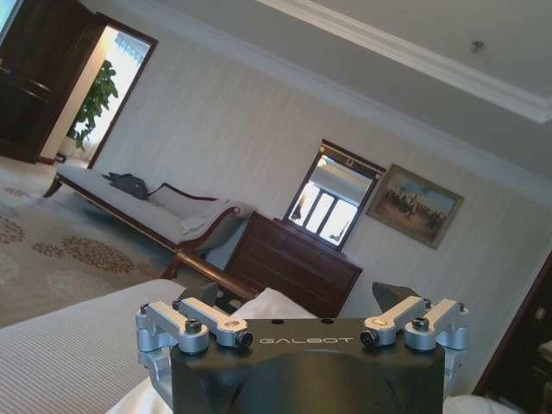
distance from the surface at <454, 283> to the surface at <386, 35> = 2.4 m.
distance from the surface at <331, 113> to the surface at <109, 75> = 2.9 m.
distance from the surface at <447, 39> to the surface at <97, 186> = 3.2 m.
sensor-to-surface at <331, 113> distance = 3.7 m.
